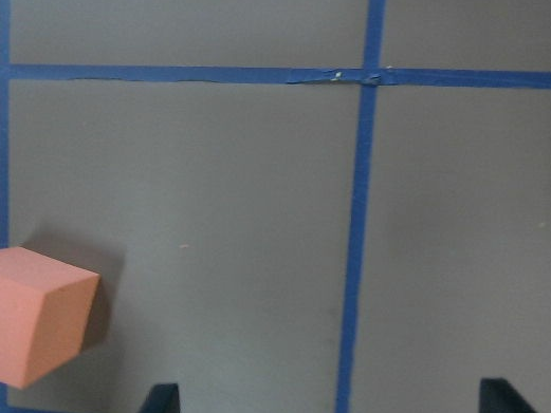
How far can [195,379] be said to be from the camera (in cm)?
32.6

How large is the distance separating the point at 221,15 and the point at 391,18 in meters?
0.105

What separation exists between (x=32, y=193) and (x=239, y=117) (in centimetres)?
15.2

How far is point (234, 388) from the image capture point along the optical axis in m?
0.322

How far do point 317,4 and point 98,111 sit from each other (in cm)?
15.6

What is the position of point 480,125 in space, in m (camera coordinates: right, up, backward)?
(0.122, 0.048, -0.290)

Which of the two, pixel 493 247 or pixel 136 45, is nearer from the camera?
pixel 493 247

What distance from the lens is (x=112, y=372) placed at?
335mm

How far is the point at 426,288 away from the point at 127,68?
23.7 centimetres

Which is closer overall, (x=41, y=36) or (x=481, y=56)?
(x=481, y=56)

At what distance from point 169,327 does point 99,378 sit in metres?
0.063

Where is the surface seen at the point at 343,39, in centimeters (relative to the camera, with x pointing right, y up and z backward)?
(4.1, 10.2, -30.0)

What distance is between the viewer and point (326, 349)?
31.1 cm

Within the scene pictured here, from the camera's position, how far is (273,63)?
0.307 metres

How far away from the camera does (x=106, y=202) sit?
330 millimetres

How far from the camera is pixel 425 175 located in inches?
11.67

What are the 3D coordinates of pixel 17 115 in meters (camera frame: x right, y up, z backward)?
(-0.174, 0.061, -0.336)

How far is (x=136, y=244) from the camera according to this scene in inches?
12.90

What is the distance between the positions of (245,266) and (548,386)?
0.655 ft

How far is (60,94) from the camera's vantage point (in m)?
0.330
